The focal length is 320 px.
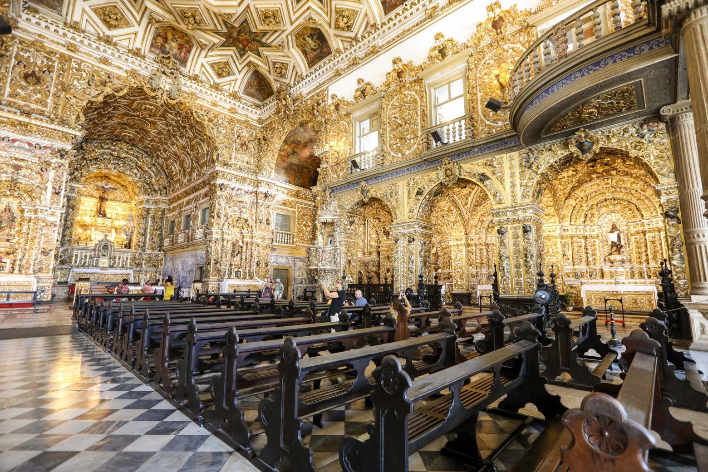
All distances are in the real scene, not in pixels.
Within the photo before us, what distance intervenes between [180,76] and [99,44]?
10.4ft

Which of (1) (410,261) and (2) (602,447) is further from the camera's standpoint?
(1) (410,261)

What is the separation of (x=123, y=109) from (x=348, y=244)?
13558 mm

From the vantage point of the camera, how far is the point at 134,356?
196 inches

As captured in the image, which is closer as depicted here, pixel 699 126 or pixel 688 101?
pixel 699 126

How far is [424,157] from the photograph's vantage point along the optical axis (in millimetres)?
11070

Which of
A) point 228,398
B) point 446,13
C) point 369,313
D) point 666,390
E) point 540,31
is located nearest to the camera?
point 228,398

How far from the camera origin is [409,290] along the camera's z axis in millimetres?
10734

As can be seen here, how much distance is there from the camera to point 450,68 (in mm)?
10844

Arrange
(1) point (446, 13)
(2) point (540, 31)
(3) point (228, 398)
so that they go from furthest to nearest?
(1) point (446, 13), (2) point (540, 31), (3) point (228, 398)

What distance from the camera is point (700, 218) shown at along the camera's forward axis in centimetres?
627

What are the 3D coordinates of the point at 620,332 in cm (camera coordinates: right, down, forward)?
(598, 217, 725)

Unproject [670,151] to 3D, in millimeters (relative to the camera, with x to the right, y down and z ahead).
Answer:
(6777, -1805, 6918)

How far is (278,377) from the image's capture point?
3.60 m

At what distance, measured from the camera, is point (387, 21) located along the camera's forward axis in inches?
490

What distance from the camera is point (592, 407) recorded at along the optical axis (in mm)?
1100

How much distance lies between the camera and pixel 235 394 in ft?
9.60

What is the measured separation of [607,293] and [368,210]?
913 centimetres

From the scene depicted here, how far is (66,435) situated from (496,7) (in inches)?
513

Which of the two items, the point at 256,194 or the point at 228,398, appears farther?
the point at 256,194

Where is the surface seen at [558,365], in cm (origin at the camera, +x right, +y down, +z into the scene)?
(265, 168, 420)

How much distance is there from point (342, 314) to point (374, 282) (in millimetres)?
15067

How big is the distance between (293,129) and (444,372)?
17566 millimetres
